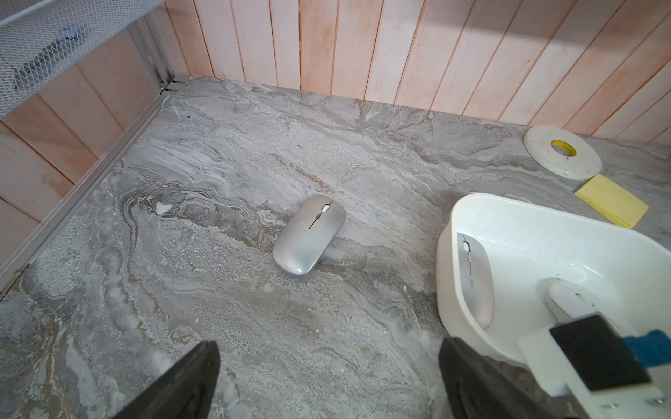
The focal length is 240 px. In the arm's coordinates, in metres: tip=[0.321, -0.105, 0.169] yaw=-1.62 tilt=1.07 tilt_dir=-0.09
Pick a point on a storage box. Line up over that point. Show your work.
Storage box: at (444, 274)
Spot straight below the gripper: (317, 369)
Gap right in the picture ≈ 0.127 m
Gap up in the picture ≈ 0.076 m
Picture right, in the arm's axes = (cos(yaw), sin(yaw)) = (cos(-1.62), sin(-1.62)) = (-0.049, -0.999)
Picture up, in the arm's axes = (-sin(yaw), cos(yaw)) = (0.999, -0.049)
Move = gap right · picture right + gap up · picture up = 0.127 · (-0.049, -0.999) + 0.076 · (0.999, -0.049) = (0.070, -0.131) m
New position = tip + move = (0.321, -0.105) + (0.070, -0.131) = (0.391, -0.236) m
Length of the move = √(0.070² + (-0.131)²) = 0.149 m
Lined up to begin with (within 0.02 m)? 0.149 ≥ 0.02, so no
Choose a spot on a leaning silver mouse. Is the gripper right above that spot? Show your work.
Leaning silver mouse: at (476, 280)
Spot straight below the gripper: (317, 369)
Gap right in the picture ≈ 0.169 m
Gap up in the picture ≈ 0.076 m
Picture right, in the arm's axes = (cos(yaw), sin(yaw)) = (cos(-1.62), sin(-1.62)) = (-0.049, -0.999)
Picture up, in the arm's axes = (-sin(yaw), cos(yaw)) = (0.999, -0.049)
Move = gap right · picture right + gap up · picture up = 0.169 · (-0.049, -0.999) + 0.076 · (0.999, -0.049) = (0.068, -0.173) m
New position = tip + move = (0.321, -0.105) + (0.068, -0.173) = (0.389, -0.278) m
Length of the move = √(0.068² + (-0.173)²) = 0.186 m
Lined up (within 0.02 m)? 0.186 ≥ 0.02, so no
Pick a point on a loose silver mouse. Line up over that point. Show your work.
Loose silver mouse: at (309, 236)
Spot straight below the gripper: (317, 369)
Gap right in the picture ≈ -0.014 m
Gap up in the picture ≈ 0.121 m
Picture right, in the arm's axes = (cos(yaw), sin(yaw)) = (cos(-1.62), sin(-1.62)) = (-0.049, -0.999)
Picture up, in the arm's axes = (-sin(yaw), cos(yaw)) = (0.999, -0.049)
Move = gap right · picture right + gap up · picture up = -0.014 · (-0.049, -0.999) + 0.121 · (0.999, -0.049) = (0.122, 0.008) m
New position = tip + move = (0.321, -0.105) + (0.122, 0.008) = (0.443, -0.097) m
Length of the move = √(0.122² + 0.008²) = 0.122 m
Lined up to begin with (within 0.02 m)? 0.122 ≥ 0.02, so no
